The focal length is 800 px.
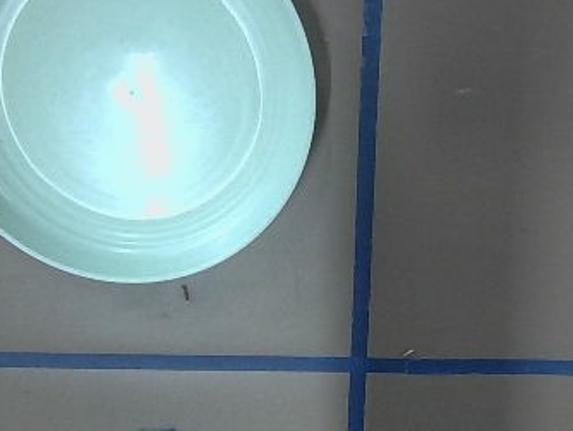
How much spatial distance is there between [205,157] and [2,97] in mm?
108

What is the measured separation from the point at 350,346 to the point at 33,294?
0.185 m

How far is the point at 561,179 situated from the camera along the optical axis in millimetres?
440

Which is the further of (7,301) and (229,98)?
(7,301)

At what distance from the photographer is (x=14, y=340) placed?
48.2 cm

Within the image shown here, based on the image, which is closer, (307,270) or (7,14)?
(7,14)

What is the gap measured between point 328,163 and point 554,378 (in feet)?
0.623

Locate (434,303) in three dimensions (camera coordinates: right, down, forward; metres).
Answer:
(0.087, 0.051, 0.462)

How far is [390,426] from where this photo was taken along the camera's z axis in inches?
19.05

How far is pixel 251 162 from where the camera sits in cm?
43.7

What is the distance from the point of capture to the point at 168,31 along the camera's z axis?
0.426 meters

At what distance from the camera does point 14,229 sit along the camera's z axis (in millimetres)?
439

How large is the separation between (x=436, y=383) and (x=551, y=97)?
0.593 ft

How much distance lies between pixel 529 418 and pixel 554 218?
0.417ft

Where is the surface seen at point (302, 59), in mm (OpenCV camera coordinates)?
(9, -79, 412)

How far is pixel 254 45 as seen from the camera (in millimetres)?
423

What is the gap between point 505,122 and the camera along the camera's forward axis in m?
0.434

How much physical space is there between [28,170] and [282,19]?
0.159 m

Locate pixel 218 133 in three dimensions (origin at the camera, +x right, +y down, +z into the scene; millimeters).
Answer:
(-36, -44, 438)

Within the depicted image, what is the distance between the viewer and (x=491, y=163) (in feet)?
1.442
